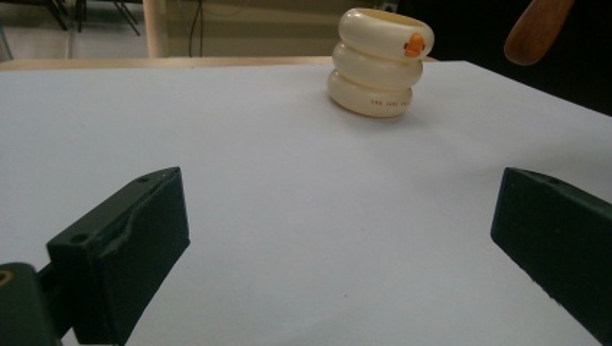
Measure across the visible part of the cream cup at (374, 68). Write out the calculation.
Real size ≈ 9.3 cm
Endpoints: (334, 59), (417, 79)
Size in the image = sqrt((417 - 334)^2 + (79 - 59)^2) = 85 px
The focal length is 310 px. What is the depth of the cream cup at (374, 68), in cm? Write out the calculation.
Depth = focal length * real size / size in the image = 310 * 9.3 / 85 = 33.9 cm
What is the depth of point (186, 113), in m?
0.30
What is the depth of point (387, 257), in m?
0.19
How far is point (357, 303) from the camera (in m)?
0.16
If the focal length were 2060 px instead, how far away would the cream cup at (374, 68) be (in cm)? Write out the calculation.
Depth = focal length * real size / size in the image = 2060 * 9.3 / 85 = 225.4 cm
